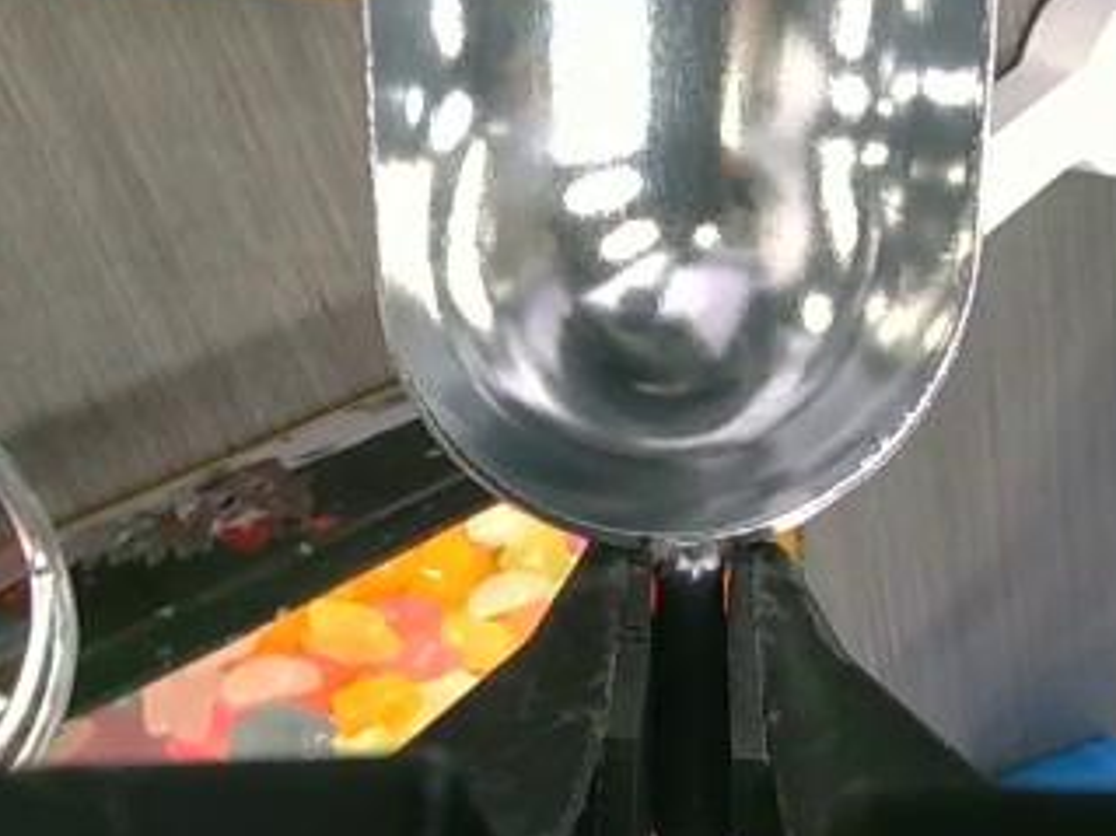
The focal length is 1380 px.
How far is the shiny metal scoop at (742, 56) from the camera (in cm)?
12.9
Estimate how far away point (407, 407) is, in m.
0.285
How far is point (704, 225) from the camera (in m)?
0.134
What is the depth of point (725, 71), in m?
0.132
